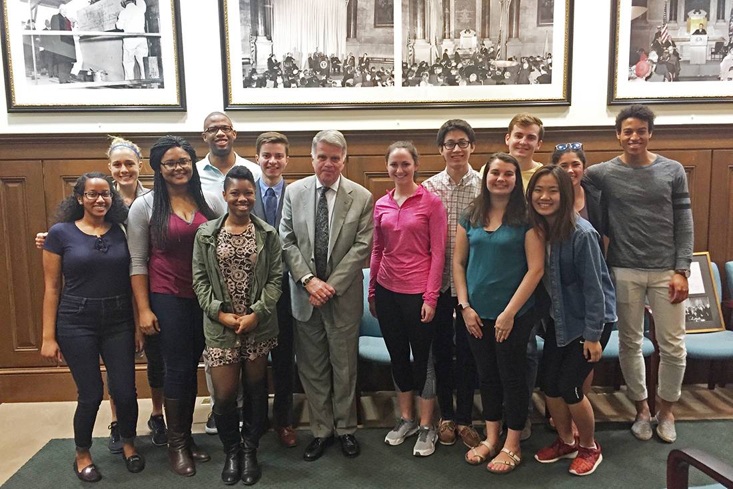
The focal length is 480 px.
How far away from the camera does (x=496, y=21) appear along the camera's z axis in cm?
319

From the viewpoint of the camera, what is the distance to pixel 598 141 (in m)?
3.29

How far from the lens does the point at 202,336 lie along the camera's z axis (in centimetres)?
238

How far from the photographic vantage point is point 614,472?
7.64ft

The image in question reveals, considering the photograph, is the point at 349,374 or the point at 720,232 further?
the point at 720,232

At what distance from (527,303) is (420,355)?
1.96ft

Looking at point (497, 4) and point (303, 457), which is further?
point (497, 4)

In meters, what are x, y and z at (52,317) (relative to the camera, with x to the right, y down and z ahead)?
(-1.46, 0.34, 2.25)

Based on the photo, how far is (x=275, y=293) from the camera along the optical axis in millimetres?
2254

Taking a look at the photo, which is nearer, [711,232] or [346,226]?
[346,226]

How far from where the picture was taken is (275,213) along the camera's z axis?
2629 millimetres

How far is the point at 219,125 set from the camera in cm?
263

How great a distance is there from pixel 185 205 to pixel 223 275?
42cm

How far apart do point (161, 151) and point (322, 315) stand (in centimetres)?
110

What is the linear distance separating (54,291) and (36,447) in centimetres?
108

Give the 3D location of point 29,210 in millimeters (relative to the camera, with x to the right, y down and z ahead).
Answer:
(-2220, -224, 3188)

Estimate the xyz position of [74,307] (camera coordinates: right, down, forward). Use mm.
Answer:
(-1341, 291, 2225)

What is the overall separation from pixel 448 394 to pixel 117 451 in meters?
1.78

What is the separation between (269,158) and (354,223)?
1.96ft

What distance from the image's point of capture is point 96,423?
294 centimetres

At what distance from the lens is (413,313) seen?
2396 mm
